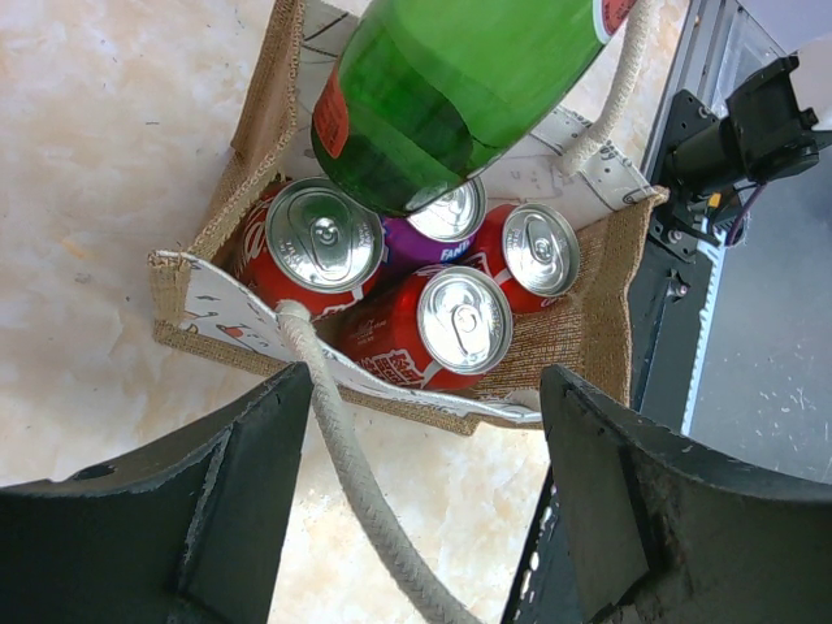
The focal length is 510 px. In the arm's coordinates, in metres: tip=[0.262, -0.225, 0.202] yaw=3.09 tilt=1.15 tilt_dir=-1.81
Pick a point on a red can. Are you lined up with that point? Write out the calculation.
Red can: pixel (434, 332)
Spot straight below the gripper: (312, 410)
Offset right in the image ≈ 0.036 m
Offset up in the image ≈ 0.032 m
Image right, in the arm's axes = (cos(yaw), sin(yaw)) = (cos(3.09), sin(3.09)) = (-0.999, 0.052)
Image up, in the arm's axes = (-sin(yaw), cos(yaw)) = (-0.052, -0.999)
Move = offset right * image right + offset up * image up = 0.036 * (-0.999, 0.052) + 0.032 * (-0.052, -0.999) = (-0.038, -0.030) m
Goal = tip + move = (0.262, -0.225) + (-0.038, -0.030) = (0.224, -0.255) m
Length of the move = sqrt((-0.038)^2 + (-0.030)^2) = 0.048 m
Lined up (within 0.02 m)? 0.048 >= 0.02, so no
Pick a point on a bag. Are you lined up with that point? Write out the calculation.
Bag: pixel (209, 317)
Spot straight below the gripper: (312, 410)
Offset right in the image ≈ -0.063 m
Offset up in the image ≈ 0.035 m
Image right, in the arm's axes = (cos(yaw), sin(yaw)) = (cos(3.09), sin(3.09)) = (-0.999, 0.052)
Image up, in the arm's axes = (-sin(yaw), cos(yaw)) = (-0.052, -0.999)
Move = offset right * image right + offset up * image up = -0.063 * (-0.999, 0.052) + 0.035 * (-0.052, -0.999) = (0.061, -0.038) m
Goal = tip + move = (0.262, -0.225) + (0.061, -0.038) = (0.323, -0.263) m
Length of the move = sqrt(0.061^2 + (-0.038)^2) = 0.072 m
Lined up (within 0.02 m)? 0.072 >= 0.02, so no
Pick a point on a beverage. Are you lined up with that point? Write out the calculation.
Beverage: pixel (527, 247)
Spot straight below the gripper: (312, 410)
Offset right in the image ≈ 0.090 m
Offset up in the image ≈ 0.082 m
Image right, in the arm's axes = (cos(yaw), sin(yaw)) = (cos(3.09), sin(3.09)) = (-0.999, 0.052)
Image up, in the arm's axes = (-sin(yaw), cos(yaw)) = (-0.052, -0.999)
Move = offset right * image right + offset up * image up = 0.090 * (-0.999, 0.052) + 0.082 * (-0.052, -0.999) = (-0.094, -0.077) m
Goal = tip + move = (0.262, -0.225) + (-0.094, -0.077) = (0.168, -0.302) m
Length of the move = sqrt((-0.094)^2 + (-0.077)^2) = 0.122 m
Lined up (within 0.02 m)? 0.122 >= 0.02, so no
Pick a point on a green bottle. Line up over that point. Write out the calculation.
Green bottle: pixel (440, 83)
Spot straight below the gripper: (312, 410)
Offset right in the image ≈ -0.003 m
Offset up in the image ≈ 0.084 m
Image right, in the arm's axes = (cos(yaw), sin(yaw)) = (cos(3.09), sin(3.09)) = (-0.999, 0.052)
Image up, in the arm's axes = (-sin(yaw), cos(yaw)) = (-0.052, -0.999)
Move = offset right * image right + offset up * image up = -0.003 * (-0.999, 0.052) + 0.084 * (-0.052, -0.999) = (-0.001, -0.084) m
Goal = tip + move = (0.262, -0.225) + (-0.001, -0.084) = (0.261, -0.309) m
Length of the move = sqrt((-0.001)^2 + (-0.084)^2) = 0.084 m
Lined up before the move (within 0.02 m)? 0.084 >= 0.02, so no
